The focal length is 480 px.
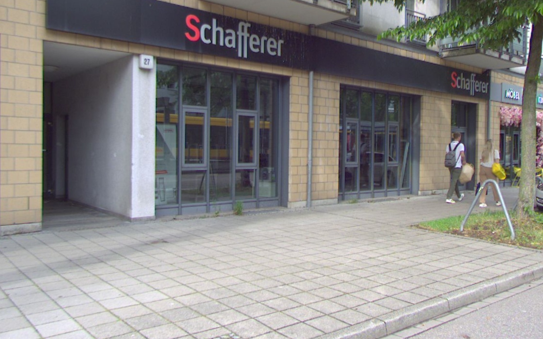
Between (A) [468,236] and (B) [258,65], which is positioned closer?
(A) [468,236]

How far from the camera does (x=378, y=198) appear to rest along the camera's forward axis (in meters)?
13.4

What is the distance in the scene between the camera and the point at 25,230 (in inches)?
302

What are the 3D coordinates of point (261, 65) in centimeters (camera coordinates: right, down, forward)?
(-21, -220, 1043)

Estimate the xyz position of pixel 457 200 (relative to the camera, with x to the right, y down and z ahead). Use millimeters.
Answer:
(5071, 820, 12992)

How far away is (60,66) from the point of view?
34.0ft

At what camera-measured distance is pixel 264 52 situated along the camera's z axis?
1024 cm

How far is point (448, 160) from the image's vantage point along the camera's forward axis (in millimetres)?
12914

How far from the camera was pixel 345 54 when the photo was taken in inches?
467

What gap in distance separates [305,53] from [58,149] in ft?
22.5

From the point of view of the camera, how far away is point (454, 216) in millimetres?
10033

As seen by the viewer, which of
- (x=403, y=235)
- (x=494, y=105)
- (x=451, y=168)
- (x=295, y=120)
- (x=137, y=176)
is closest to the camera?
(x=403, y=235)

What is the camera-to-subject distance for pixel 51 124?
1284 centimetres

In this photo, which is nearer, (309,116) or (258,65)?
(258,65)

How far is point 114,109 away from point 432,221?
21.5 ft

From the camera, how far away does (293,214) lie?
10.0 metres

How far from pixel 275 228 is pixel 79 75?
6.02m

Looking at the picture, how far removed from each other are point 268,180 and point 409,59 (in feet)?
17.0

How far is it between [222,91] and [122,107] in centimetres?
1100

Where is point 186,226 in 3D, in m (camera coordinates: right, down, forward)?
(-1.49, 0.96, 8.49)

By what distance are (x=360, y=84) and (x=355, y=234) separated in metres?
5.68

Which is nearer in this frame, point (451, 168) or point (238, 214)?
point (238, 214)

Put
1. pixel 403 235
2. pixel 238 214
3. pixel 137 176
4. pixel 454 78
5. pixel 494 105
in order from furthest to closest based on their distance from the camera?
pixel 494 105
pixel 454 78
pixel 238 214
pixel 137 176
pixel 403 235
